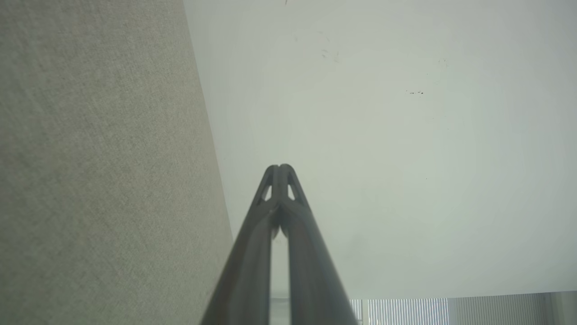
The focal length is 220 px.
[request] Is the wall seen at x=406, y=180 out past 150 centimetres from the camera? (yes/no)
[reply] No
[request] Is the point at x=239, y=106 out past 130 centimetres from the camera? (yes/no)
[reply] No
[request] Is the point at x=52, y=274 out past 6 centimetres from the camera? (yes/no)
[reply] Yes
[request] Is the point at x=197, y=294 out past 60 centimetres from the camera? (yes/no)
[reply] No
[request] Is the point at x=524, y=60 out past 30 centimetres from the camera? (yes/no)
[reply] Yes
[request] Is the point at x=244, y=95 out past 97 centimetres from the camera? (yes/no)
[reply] No
